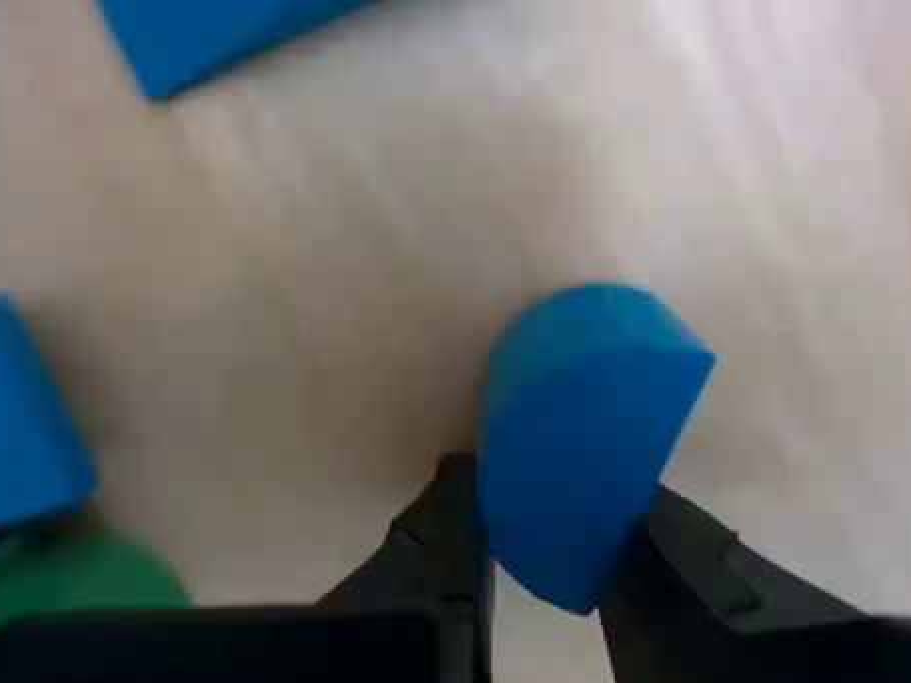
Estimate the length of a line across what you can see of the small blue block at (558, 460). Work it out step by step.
Real size ≈ 4.3 cm
Edge pixels: (509, 571), (635, 289)
Size in pixels = √((635 − 509)² + (571 − 289)²) = 309 px
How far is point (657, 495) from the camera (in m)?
0.086
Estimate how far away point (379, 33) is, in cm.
8.9
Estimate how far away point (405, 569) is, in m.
0.065
